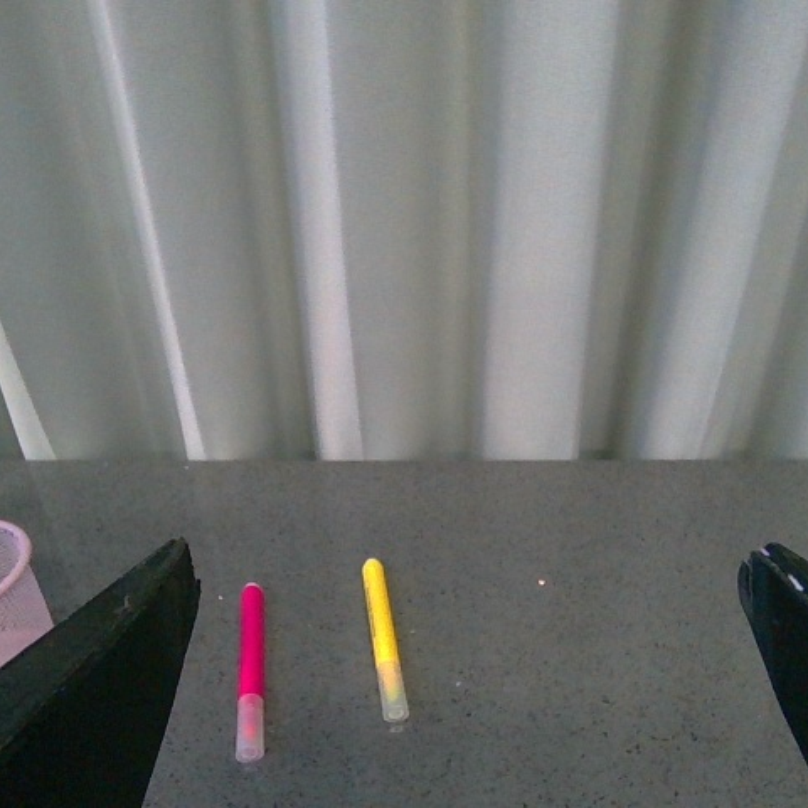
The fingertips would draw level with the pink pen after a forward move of 21.3 cm.
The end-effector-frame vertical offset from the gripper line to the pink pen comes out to 28.3 cm down.
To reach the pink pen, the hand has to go left.
